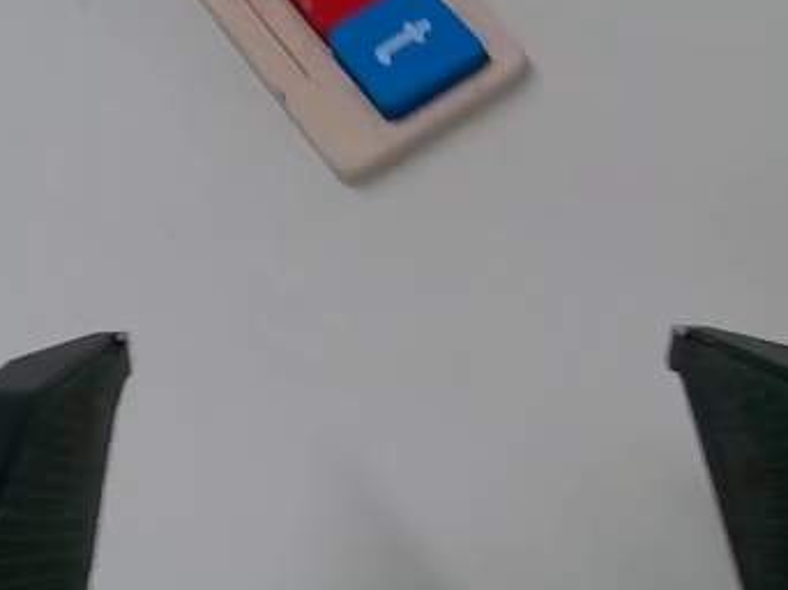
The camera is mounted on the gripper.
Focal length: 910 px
true width of the small blue block near column 406, row 47:
1.2in
